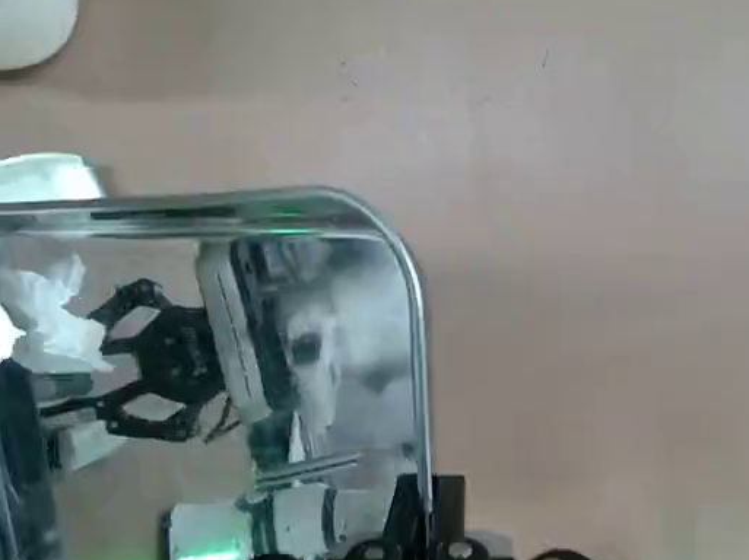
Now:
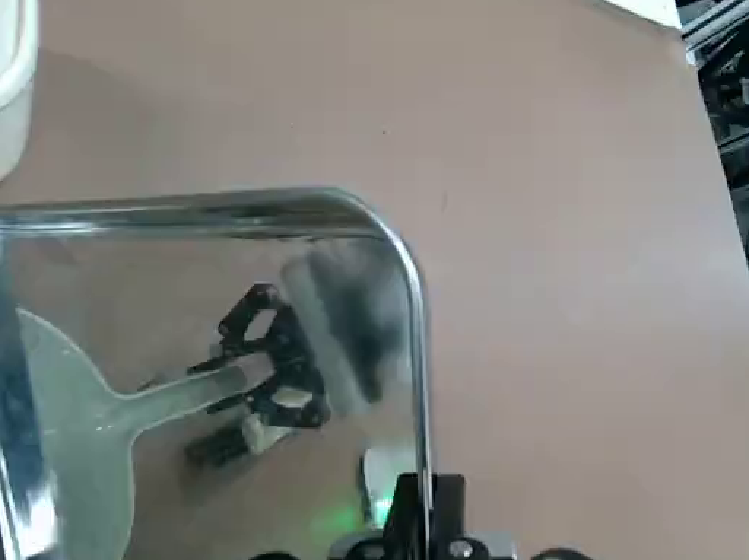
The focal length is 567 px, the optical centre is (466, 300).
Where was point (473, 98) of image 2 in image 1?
out of view
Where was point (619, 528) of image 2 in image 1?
[702, 427]
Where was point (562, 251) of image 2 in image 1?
[689, 117]
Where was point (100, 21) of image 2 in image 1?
out of view
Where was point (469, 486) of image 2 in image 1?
[537, 373]
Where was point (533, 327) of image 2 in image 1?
[636, 208]
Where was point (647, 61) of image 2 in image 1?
out of view
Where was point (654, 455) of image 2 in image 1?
out of view
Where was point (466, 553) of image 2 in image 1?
on the gripper
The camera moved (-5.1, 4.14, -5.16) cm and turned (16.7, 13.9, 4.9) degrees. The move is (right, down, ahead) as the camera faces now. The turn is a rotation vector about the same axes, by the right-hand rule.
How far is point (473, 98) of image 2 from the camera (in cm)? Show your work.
Match in image 1: out of view, so can't triangulate
Estimated depth ≈ 69.0 cm
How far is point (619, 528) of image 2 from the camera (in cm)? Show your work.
Match in image 1: (702, 427)
Lens distortion: small
Corrected for the turn = (702, 427) rotated by (-16.7, -13.9, -4.9) degrees = (586, 585)
Shift in y = 585 - 528 = 57 px
Pixels from centre = 585 - 300 = 285 px
Depth = (focal length × move down - pixels from centre × move ahead) / shift = (567 × 4.14 - 285 × (-5.16)) / 57 = (2347.38 - (-1470.6)) / 57 = 3817.98 / 57 = 67.0 cm
